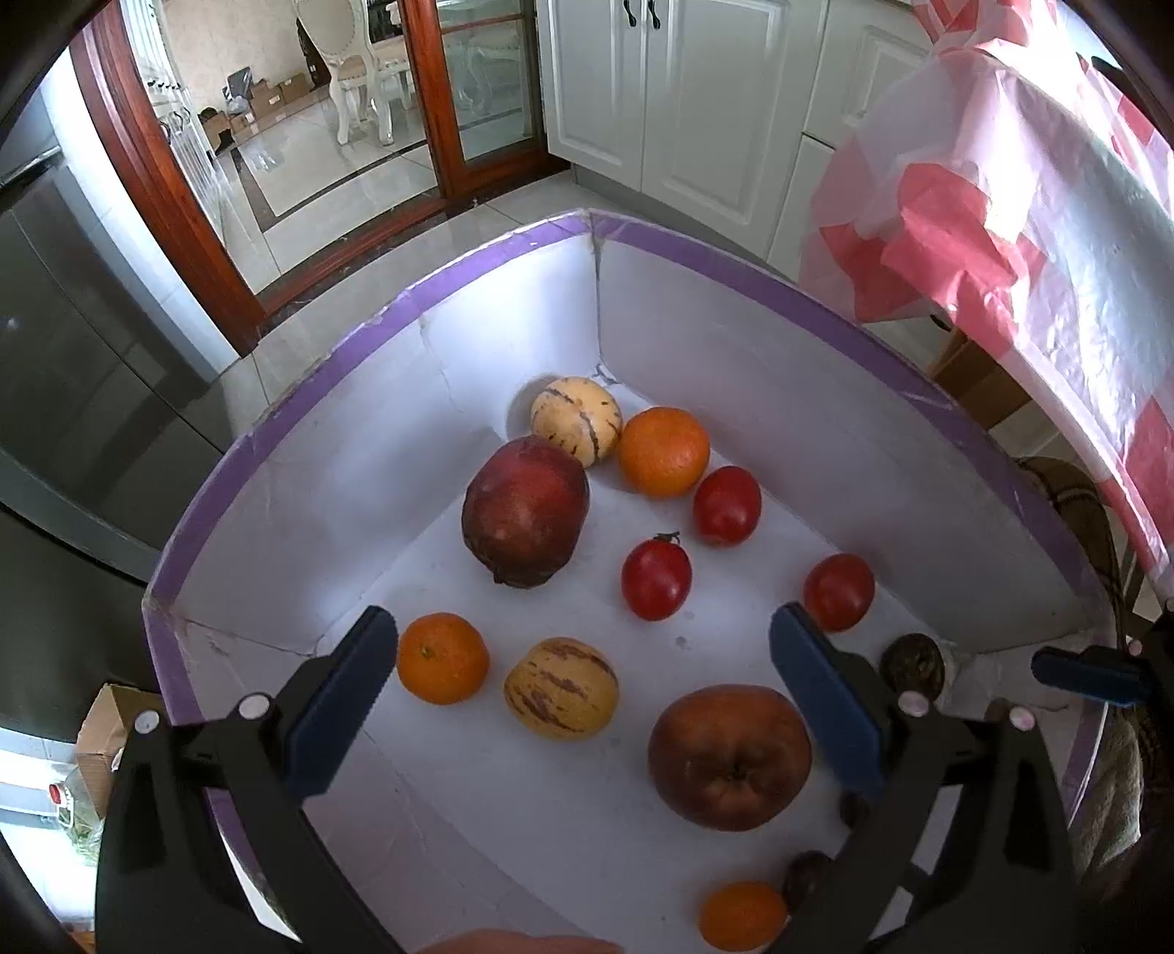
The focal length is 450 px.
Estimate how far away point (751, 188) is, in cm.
76.9
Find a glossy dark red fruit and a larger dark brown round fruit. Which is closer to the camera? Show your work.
Glossy dark red fruit: pixel (727, 501), depth ≈ 21.8 cm
Larger dark brown round fruit: pixel (727, 750), depth ≈ 14.3 cm
Compare the depths: 14.3 < 21.8
Closer to the camera: larger dark brown round fruit
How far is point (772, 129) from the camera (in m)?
0.62
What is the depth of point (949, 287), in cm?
8.2
